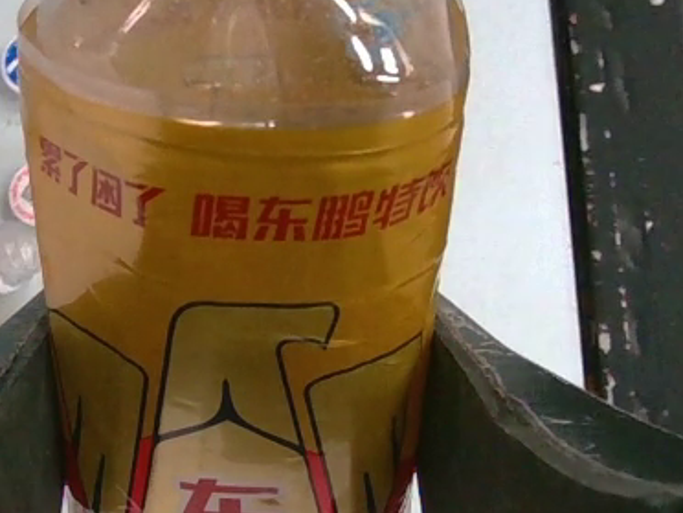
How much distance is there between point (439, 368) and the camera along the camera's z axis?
0.113 m

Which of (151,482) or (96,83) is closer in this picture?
(96,83)

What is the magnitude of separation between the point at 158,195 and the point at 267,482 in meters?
0.045

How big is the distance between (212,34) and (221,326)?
34 millimetres

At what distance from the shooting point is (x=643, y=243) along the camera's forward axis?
0.303 m

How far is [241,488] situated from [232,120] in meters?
0.054

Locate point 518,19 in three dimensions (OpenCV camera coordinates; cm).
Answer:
(6.9, -9.3, 31.3)

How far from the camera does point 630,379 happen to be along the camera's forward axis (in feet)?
0.999

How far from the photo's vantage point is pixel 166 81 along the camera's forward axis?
0.081 metres

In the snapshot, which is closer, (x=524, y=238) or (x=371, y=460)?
(x=371, y=460)

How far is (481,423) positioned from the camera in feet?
0.304

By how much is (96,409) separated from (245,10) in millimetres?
59

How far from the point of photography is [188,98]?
8.1 centimetres

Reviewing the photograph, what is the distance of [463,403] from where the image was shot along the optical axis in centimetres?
10.0

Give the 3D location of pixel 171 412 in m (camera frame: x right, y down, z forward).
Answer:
(-0.022, 0.020, 0.102)

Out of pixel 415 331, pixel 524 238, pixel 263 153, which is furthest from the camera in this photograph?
pixel 524 238

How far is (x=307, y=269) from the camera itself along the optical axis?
0.091m

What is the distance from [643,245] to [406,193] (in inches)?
9.28

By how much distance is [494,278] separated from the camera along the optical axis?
31.4cm

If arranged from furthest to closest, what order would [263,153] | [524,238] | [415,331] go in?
[524,238] → [415,331] → [263,153]

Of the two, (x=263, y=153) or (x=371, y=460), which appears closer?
(x=263, y=153)

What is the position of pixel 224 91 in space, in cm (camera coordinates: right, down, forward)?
(-1.2, -1.7, 8.1)

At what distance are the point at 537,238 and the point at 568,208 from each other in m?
0.016
